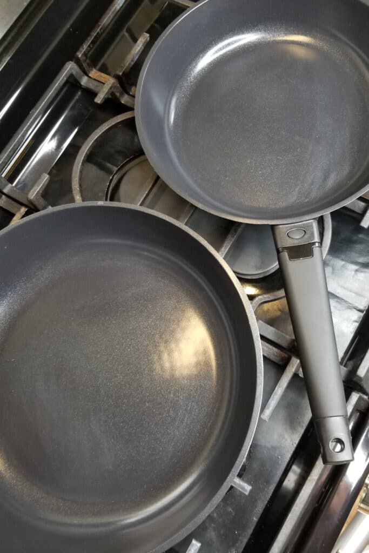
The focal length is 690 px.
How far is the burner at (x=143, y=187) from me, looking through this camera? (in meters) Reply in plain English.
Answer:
From where the picture was taken, the burner at (x=143, y=187) is about 0.559 m away.
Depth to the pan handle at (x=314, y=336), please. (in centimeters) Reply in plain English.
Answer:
The distance from the camera to the pan handle at (x=314, y=336) is 48.1 cm.
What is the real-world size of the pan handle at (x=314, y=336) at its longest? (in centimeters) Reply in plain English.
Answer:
The estimated length of the pan handle at (x=314, y=336) is 17.0 cm.
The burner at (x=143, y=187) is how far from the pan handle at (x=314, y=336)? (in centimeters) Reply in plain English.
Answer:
Between the pan handle at (x=314, y=336) and the burner at (x=143, y=187), the distance is 18.5 cm.
